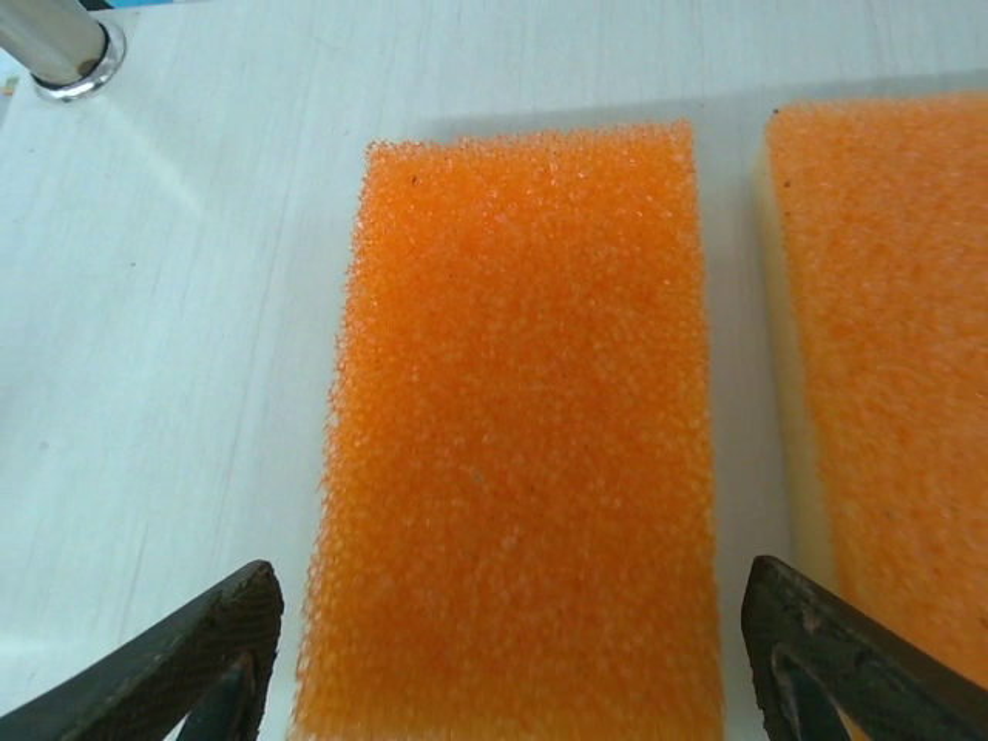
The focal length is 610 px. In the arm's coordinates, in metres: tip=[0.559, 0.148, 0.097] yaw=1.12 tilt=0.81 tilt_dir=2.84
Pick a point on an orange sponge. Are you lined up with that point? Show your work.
Orange sponge: pixel (517, 417)
Going straight down, the gripper lands at: (513, 592)
Error right in the picture ≈ 0.002 m
Error up in the picture ≈ 0.029 m
Picture right, in the arm's axes = (cos(yaw), sin(yaw)) = (cos(1.12), sin(1.12)) = (0.436, 0.900)
Picture up, in the arm's axes = (-sin(yaw), cos(yaw)) = (-0.900, 0.436)
Move = error right · picture right + error up · picture up = 0.002 · (0.436, 0.900) + 0.029 · (-0.900, 0.436) = (-0.025, 0.014) m
Target = tip + move = (0.559, 0.148) + (-0.025, 0.014) = (0.534, 0.162) m
Distance to move = √((-0.025)² + 0.014²) = 0.029 m
Lined up (within 0.02 m)? 0.029 ≥ 0.02, so no
